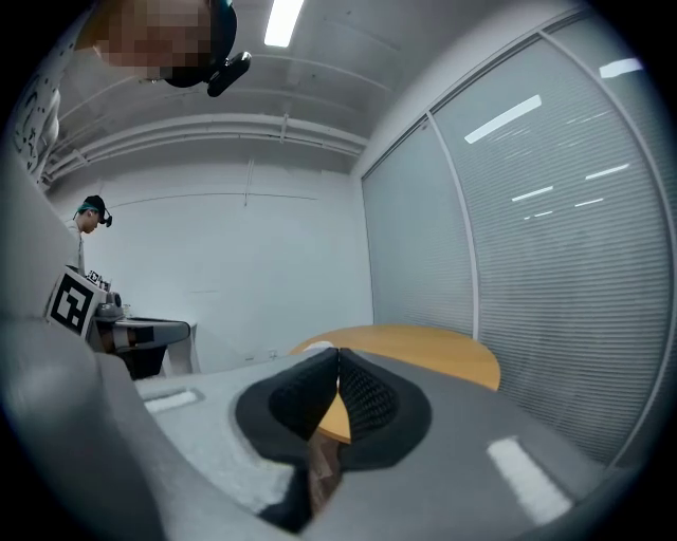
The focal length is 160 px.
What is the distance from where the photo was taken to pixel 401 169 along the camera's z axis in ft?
4.284

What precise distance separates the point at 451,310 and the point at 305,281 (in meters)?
1.436

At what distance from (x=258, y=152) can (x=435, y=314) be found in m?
2.711

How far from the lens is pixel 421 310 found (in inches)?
46.12

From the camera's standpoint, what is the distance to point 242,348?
57.05 inches

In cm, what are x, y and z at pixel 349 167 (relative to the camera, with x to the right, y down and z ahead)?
(15.0, -158.5, 218.4)

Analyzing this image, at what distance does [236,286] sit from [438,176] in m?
2.084

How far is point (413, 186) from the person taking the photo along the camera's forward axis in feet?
3.951

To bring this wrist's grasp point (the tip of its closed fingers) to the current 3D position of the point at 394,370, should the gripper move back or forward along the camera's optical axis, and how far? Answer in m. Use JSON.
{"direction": "back", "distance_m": 0.027}

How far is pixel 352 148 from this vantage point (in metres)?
1.817

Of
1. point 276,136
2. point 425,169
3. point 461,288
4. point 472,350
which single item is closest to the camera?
point 472,350

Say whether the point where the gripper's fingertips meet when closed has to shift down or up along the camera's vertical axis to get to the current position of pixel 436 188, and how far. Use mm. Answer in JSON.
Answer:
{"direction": "up", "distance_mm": 667}

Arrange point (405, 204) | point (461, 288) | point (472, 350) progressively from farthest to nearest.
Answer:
point (405, 204) > point (461, 288) > point (472, 350)

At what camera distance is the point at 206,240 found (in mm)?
1416

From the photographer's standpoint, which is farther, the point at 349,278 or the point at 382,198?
the point at 349,278

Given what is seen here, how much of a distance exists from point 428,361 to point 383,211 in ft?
4.714

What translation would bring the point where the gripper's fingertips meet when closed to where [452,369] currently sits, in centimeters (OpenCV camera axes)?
(43.4, 32.1, 36.8)

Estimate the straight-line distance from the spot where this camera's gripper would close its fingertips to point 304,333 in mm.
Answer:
1777

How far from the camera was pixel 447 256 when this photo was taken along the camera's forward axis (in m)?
0.967

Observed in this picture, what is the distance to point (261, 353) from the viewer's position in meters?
1.518

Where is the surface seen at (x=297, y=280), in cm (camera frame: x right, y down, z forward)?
(-47.2, 10.7, 175.7)

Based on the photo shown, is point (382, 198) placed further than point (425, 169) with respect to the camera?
Yes

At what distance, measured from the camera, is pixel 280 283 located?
1.683 metres

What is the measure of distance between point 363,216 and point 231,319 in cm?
191.4

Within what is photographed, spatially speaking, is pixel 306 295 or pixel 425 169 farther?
pixel 306 295

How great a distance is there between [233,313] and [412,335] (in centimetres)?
165.7

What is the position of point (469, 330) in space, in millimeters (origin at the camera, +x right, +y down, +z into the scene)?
(812, 372, 806)
